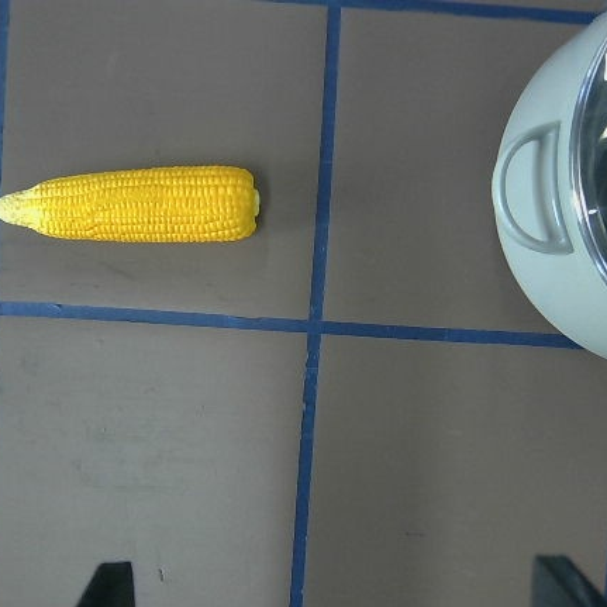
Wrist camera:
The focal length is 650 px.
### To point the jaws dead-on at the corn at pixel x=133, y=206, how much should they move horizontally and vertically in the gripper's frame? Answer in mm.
You'd move 108 mm left and 117 mm up.

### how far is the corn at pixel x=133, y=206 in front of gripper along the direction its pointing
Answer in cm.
I'd say 28.6 cm.

